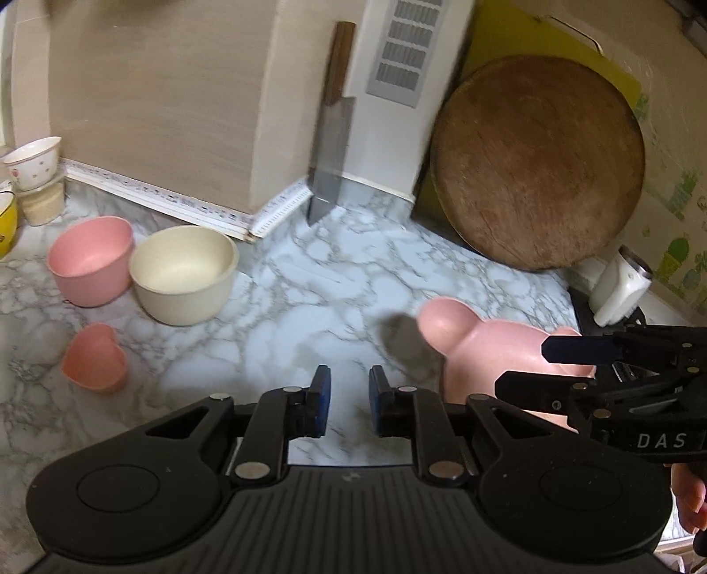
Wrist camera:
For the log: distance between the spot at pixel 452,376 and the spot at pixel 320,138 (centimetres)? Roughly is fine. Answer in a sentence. As the crow flies, the spot at pixel 452,376 to the spot at pixel 320,138 is 34 centimetres.
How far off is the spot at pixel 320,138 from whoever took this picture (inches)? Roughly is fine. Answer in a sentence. The z-distance from the camera to the spot at pixel 320,138 is 16 inches.
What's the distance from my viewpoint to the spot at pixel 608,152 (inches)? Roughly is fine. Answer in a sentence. The spot at pixel 608,152 is at a depth of 14 inches.
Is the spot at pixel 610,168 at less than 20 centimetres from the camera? no
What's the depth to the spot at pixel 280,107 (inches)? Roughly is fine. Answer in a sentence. The spot at pixel 280,107 lies at roughly 12 inches from the camera.
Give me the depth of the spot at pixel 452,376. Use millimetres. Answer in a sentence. Along the camera's viewing axis, the spot at pixel 452,376 is 277 millimetres out.
